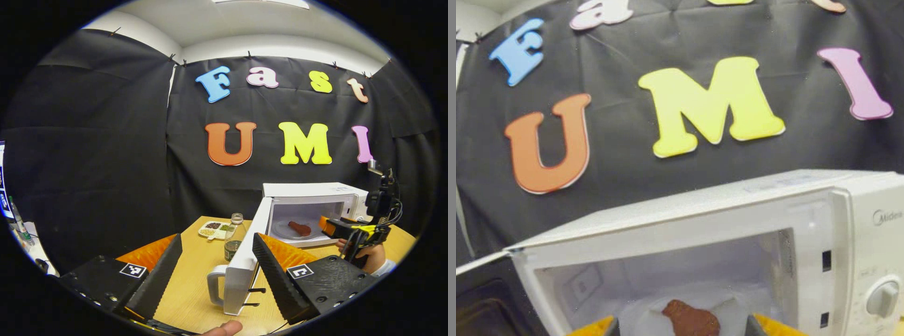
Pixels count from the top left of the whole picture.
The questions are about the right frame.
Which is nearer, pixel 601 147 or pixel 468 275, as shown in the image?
pixel 468 275

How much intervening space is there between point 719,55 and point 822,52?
1.108 feet

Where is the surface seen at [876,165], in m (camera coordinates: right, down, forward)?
(0.582, -0.051, 0.598)

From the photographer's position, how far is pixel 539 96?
715 mm

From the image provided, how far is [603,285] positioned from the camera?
0.400 metres

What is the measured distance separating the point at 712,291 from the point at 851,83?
777 mm

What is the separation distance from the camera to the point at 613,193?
667mm

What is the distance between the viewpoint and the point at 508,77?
74.1 centimetres

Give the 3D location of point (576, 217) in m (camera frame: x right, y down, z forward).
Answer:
(-0.289, 0.148, 0.660)

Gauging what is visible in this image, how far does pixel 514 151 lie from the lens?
692 mm

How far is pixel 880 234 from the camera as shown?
16.5cm

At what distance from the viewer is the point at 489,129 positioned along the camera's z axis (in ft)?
2.342

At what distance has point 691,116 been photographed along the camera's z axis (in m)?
0.685

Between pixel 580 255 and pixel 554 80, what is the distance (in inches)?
28.58

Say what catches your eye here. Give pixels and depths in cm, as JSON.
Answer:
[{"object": "microwave", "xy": [860, 224], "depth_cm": 17.0}]

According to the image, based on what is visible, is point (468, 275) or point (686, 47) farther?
point (686, 47)

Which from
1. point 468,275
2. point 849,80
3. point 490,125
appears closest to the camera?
point 468,275
